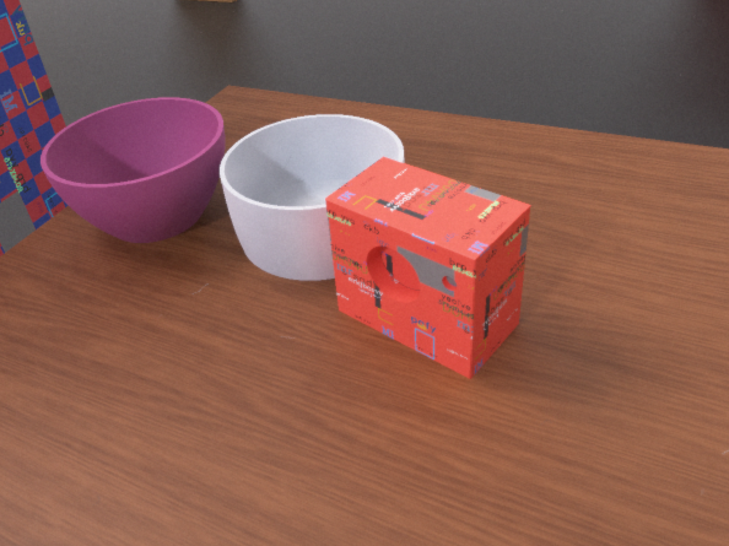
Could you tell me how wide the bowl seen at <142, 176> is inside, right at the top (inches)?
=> approx. 4.0 inches
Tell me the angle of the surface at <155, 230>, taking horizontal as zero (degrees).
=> approx. 58°
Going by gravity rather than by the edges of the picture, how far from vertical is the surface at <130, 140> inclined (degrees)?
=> approx. 20°
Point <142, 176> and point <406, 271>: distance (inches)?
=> approx. 8.9 inches
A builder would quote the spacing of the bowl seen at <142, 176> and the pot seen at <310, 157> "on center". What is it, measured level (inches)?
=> approx. 4.4 inches
